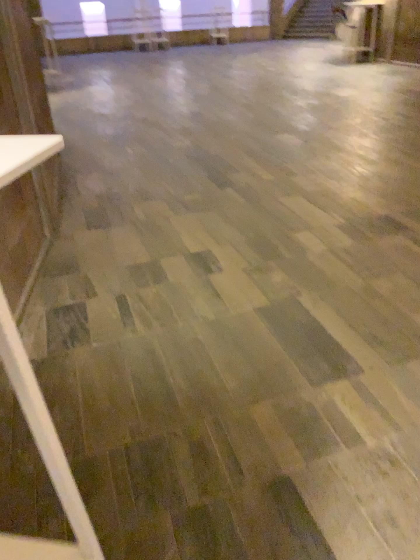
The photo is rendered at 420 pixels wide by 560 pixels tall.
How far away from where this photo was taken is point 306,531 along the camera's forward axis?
1359 mm

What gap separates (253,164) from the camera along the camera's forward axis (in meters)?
4.51

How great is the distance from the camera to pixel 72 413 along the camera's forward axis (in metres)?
1.78

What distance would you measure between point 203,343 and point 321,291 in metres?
0.75

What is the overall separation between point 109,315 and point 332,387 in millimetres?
1149

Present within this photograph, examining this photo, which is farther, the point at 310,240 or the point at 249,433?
the point at 310,240

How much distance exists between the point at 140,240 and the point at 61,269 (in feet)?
1.85

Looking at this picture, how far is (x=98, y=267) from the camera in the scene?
2828 mm

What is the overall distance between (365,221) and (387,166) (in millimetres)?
1324

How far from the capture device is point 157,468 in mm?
1566

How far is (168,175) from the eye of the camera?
4.34 m

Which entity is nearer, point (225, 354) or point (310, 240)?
point (225, 354)

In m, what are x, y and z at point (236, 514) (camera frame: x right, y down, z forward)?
(0.08, 0.73, 1.41)

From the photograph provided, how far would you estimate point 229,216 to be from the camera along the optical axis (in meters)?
3.42

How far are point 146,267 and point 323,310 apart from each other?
3.54 feet

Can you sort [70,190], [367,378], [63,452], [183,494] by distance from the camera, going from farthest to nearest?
[70,190] → [367,378] → [63,452] → [183,494]

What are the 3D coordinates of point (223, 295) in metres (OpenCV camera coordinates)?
(0.07, 0.11, 2.49)

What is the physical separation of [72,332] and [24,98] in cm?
132

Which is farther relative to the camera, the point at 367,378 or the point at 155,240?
the point at 155,240

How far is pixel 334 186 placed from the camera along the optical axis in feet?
12.8

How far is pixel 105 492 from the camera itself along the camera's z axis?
1.51 m

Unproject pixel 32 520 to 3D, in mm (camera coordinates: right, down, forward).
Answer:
(-548, 766, 1454)

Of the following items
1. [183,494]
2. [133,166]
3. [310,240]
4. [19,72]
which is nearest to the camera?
[183,494]
